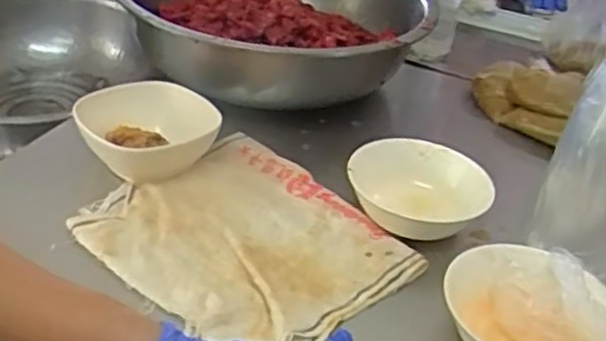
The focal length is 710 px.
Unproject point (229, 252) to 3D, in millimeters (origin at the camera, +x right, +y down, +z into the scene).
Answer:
(-65, 72, 629)

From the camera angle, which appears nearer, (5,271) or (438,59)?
(5,271)

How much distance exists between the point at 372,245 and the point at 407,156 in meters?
0.134

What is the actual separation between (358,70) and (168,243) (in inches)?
11.69

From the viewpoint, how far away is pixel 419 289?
63.1 centimetres

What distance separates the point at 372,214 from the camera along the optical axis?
0.681 metres

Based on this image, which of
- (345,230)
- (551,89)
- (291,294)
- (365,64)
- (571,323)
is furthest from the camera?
(551,89)

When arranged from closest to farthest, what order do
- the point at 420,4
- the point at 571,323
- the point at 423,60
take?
the point at 571,323 < the point at 420,4 < the point at 423,60

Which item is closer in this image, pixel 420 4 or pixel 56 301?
pixel 56 301

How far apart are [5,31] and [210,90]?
0.479 meters

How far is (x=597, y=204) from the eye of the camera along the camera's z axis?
59.0cm

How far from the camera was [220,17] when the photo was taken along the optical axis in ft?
2.963

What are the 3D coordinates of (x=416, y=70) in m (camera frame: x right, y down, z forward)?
(0.165, -0.146, 1.024)

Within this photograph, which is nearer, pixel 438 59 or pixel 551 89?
pixel 551 89

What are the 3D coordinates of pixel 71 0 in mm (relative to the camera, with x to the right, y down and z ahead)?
(-386, -283, 1170)

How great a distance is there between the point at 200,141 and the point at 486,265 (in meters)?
0.306

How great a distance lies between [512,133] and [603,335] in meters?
0.404

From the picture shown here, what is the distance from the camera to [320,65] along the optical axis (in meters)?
0.767

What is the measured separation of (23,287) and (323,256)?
301 millimetres

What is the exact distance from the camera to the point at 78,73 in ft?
3.967

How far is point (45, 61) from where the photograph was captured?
46.26 inches

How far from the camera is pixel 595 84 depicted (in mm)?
585

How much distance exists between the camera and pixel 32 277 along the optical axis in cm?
40.4
